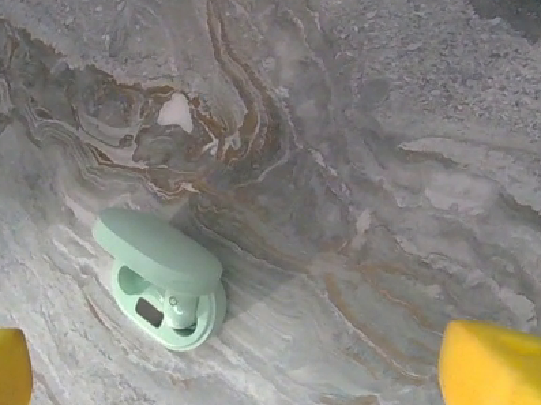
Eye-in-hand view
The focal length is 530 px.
With respect to the picture, does the earbud at pixel 180,306 head down or up to reach the lid at pixel 141,240? -> up
which way from the gripper is the earbud at pixel 180,306 in the image, left or right? -> left
As seen in the picture, which way should the gripper move horizontally to close the gap between itself and the lid at pixel 141,240? -> left
Is the gripper's fingertip position past the lid at pixel 141,240 after moving 200 mm forward? -> Yes.
